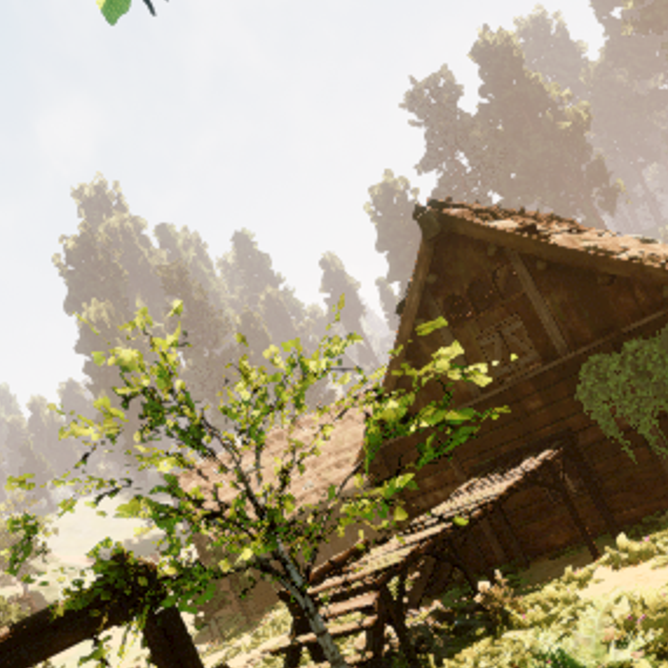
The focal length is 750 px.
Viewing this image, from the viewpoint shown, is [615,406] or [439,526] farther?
[615,406]

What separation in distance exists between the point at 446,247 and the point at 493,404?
3.69 metres

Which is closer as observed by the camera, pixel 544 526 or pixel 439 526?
pixel 439 526

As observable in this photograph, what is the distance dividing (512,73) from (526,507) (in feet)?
256

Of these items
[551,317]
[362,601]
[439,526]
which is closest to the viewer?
[362,601]

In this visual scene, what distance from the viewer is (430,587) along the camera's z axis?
55.2 feet

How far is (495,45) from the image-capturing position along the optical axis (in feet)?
289

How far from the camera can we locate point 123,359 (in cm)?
706

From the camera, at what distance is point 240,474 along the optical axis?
296 inches

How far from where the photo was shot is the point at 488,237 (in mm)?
16822

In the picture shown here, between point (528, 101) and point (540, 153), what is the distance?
5.73 metres

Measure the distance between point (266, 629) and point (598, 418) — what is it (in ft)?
39.5

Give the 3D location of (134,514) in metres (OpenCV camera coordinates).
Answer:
(-1.69, 1.53, 5.99)

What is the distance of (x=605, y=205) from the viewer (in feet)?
273

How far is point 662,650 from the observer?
7.44m

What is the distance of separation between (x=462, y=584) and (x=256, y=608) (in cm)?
1873

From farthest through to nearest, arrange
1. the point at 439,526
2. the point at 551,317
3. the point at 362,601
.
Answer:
1. the point at 551,317
2. the point at 439,526
3. the point at 362,601

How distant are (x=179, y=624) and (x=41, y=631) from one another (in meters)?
1.27

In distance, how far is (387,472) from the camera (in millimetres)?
18325

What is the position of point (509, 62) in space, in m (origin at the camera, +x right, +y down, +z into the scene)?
(17.59, -27.77, 87.53)

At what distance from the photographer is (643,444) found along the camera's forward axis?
52.1ft

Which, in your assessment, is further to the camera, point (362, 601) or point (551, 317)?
point (551, 317)

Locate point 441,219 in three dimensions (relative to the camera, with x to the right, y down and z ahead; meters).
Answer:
(2.18, -2.34, 17.20)
